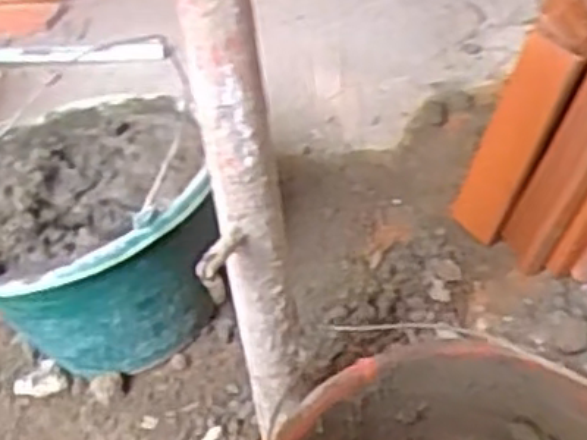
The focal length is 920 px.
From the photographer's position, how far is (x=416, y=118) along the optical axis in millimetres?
1128

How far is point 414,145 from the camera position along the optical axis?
3.551 feet

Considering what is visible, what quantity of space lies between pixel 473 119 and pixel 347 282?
0.295m

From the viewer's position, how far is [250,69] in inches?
22.58

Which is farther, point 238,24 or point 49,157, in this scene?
point 49,157

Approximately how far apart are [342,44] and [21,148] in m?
0.544

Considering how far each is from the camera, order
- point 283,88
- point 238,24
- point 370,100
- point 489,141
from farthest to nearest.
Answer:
1. point 283,88
2. point 370,100
3. point 489,141
4. point 238,24

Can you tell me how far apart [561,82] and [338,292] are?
0.296 meters

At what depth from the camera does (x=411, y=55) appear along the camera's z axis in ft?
4.032

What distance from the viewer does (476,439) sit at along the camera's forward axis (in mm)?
659

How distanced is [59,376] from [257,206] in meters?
0.375

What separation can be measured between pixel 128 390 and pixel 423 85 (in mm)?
537

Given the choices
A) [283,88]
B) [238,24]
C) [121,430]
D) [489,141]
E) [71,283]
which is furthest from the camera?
[283,88]

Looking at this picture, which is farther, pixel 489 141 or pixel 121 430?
pixel 489 141

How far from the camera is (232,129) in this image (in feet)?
1.889

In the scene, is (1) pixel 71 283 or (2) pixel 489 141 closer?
(1) pixel 71 283

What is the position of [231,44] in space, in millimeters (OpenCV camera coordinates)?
(-36, -101, 539)

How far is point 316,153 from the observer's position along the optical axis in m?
1.102

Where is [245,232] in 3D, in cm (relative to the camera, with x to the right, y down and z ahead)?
(-3.1, 0.8, 63.4)

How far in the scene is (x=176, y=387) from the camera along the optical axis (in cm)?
88.1

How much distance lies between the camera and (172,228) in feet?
2.565

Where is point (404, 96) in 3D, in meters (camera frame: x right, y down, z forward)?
(0.141, -0.158, 1.169)

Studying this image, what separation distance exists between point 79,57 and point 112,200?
498 millimetres
